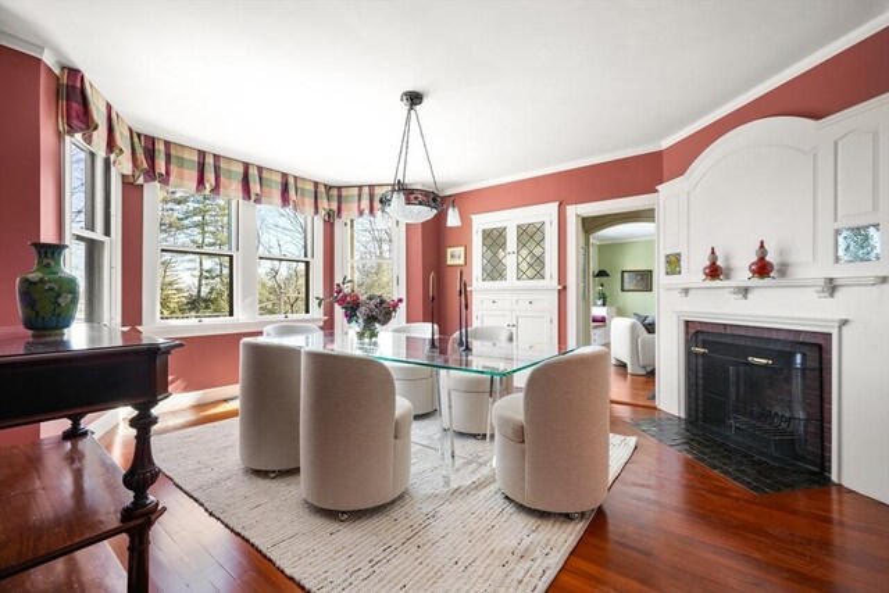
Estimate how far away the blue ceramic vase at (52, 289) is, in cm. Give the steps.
Edges: (48, 242), (48, 336)
True size ≈ 32.2 cm
Apparent size = 336 - 242 = 94 px
Focal length ≈ 390 px
Depth = focal length × true size / apparent size = 390 × 32.2 / 94 = 133.6 cm
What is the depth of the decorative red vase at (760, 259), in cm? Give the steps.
Edges: (761, 239), (761, 279)
True size ≈ 26.4 cm
Apparent size = 279 - 239 = 40 px
Depth = focal length × true size / apparent size = 390 × 26.4 / 40 = 257.4 cm
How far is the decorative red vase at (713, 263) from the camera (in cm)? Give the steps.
Edges: (711, 247), (715, 280)
True size ≈ 25.7 cm
Apparent size = √((715 - 711)² + (280 - 247)²) = 33 px
Depth = focal length × true size / apparent size = 390 × 25.7 / 33 = 303.7 cm
